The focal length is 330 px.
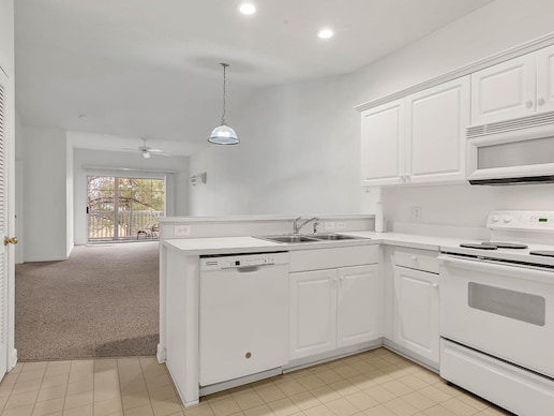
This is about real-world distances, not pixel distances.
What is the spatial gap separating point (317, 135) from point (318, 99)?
0.46 metres

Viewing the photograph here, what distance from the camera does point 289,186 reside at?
4.78m

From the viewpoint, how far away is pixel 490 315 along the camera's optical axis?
1.98m

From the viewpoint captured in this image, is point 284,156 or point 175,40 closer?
point 175,40

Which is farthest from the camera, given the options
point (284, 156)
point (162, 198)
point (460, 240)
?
point (162, 198)

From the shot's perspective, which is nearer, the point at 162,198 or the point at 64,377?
the point at 64,377

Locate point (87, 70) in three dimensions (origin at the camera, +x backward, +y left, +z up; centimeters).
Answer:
(-412, 244, 176)

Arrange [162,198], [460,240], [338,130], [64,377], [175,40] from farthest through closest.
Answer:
[162,198], [338,130], [175,40], [460,240], [64,377]

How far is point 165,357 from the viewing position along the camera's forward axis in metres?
2.41

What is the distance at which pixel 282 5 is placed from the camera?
8.69 feet

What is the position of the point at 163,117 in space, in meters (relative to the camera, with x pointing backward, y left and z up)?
(-6.20, 2.17, 1.72)

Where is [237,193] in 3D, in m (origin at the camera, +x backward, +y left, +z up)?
(-6.54, 0.80, 0.28)

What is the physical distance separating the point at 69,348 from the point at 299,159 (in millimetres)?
3353

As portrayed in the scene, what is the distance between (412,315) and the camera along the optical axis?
2.46 metres

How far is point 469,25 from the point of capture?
2748 mm

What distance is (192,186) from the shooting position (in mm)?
9847

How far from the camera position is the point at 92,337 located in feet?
9.21

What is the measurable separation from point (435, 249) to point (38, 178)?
696 cm

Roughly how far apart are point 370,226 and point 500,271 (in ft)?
5.07

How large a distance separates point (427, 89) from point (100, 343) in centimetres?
335

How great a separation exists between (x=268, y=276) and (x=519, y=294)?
1386 mm

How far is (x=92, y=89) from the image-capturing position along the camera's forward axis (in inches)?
188

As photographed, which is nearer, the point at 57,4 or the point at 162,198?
the point at 57,4
